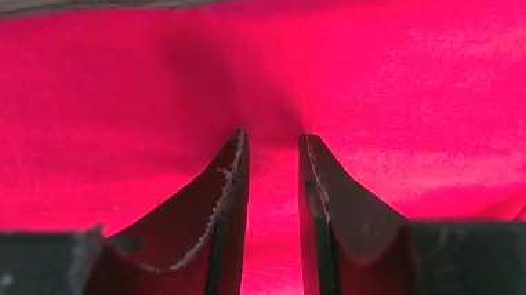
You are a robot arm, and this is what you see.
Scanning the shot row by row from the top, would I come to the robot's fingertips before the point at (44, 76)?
no
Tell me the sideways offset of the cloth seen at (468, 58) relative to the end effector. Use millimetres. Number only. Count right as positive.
55
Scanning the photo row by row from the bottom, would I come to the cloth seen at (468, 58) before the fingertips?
no
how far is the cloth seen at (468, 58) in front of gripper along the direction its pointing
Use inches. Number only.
0.8
